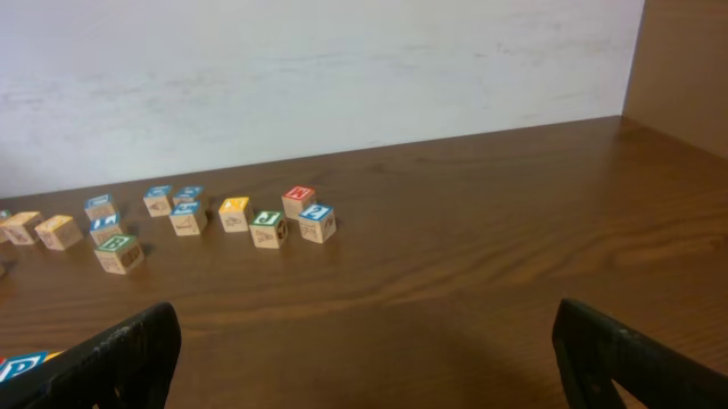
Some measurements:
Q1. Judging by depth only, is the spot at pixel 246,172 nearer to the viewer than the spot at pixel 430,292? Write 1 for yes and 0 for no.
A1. 0

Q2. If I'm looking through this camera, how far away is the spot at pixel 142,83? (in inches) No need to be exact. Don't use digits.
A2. Twenty-one inches.

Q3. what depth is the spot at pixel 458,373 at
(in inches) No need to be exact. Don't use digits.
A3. Ten inches.

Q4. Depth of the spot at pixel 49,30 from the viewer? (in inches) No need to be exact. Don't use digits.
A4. Nineteen inches.

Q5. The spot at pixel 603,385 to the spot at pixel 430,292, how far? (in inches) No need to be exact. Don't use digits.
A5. Ten inches.

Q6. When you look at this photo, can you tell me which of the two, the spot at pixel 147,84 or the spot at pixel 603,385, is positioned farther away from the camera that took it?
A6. The spot at pixel 147,84.

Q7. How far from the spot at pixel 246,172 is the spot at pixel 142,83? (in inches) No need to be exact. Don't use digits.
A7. Eight inches.

